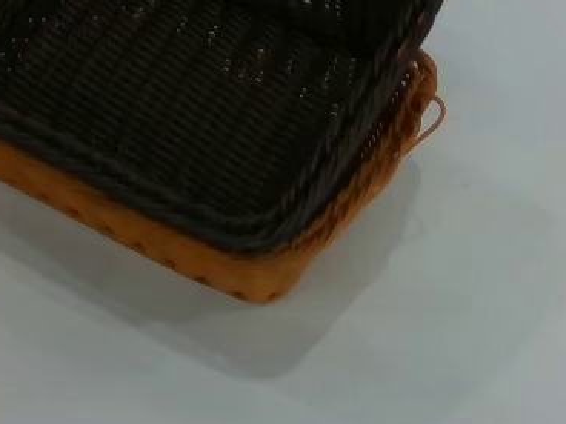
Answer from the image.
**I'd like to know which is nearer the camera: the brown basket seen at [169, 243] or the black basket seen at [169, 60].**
the brown basket

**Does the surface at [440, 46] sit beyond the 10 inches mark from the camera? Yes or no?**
yes

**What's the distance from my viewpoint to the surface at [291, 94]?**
22.9 inches

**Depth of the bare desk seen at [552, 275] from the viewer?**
22.6 inches

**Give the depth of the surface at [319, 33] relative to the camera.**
23.1 inches

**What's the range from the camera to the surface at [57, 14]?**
24.2 inches

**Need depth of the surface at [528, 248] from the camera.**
23.1 inches

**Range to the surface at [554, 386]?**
20.8 inches

